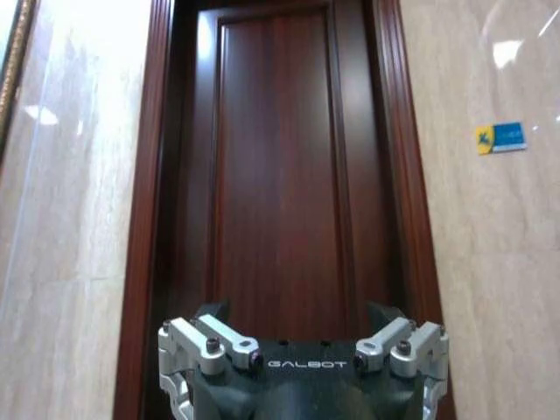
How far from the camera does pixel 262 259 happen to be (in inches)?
32.53

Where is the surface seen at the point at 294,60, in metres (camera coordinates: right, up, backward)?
(0.036, 0.386, -0.954)

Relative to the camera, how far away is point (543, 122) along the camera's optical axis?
0.725 meters

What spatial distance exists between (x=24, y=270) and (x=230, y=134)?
65.6 cm

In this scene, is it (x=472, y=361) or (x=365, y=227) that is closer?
(x=472, y=361)

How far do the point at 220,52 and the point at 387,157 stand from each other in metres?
0.624

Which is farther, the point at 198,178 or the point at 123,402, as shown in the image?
the point at 198,178

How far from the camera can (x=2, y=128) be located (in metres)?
0.771

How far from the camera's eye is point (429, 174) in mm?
734

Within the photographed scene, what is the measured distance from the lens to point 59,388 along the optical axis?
0.719 metres

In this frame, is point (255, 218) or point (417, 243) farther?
point (255, 218)

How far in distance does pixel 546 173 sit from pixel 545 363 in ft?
1.112

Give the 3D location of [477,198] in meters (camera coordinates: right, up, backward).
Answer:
(0.483, 0.029, -0.705)

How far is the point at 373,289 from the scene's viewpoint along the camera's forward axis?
0.765m

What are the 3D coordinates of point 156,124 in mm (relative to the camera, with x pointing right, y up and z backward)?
(-372, 195, -826)

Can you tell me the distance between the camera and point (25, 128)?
34.49 inches

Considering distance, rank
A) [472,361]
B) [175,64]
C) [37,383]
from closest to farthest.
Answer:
1. [472,361]
2. [37,383]
3. [175,64]

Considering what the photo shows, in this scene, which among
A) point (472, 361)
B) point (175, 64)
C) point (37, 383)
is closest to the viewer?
point (472, 361)

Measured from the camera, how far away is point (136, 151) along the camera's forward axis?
2.656 ft

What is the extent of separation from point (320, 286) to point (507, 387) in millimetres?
439

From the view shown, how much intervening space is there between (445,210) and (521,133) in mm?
253

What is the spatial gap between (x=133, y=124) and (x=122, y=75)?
144 mm

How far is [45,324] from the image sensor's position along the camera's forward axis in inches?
30.04
